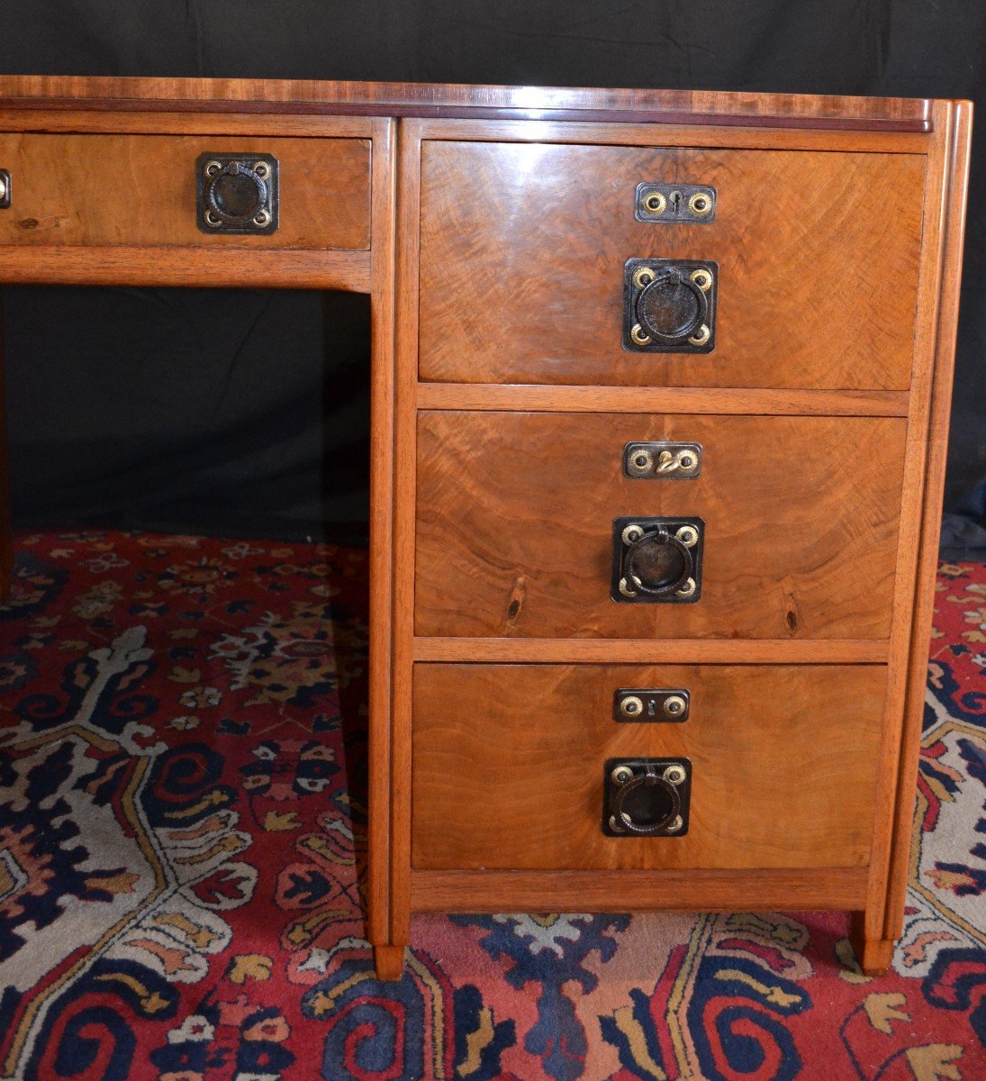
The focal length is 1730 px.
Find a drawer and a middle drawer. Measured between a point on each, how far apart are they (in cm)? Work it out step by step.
Drawer: pixel (583, 237), depth ~ 142.2 cm
Middle drawer: pixel (575, 493), depth ~ 146.7 cm
Difference in the image plane ~ 20.9 cm
Depth difference = 146.7 - 142.2 = 4.5 cm
Total distance = sqrt(difference in the image plane**2 + depth difference**2) = sqrt(20.9**2 + 4.5**2) = 21.4 cm
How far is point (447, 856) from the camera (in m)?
1.528
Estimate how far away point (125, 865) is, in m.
1.729
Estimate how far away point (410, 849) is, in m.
1.525
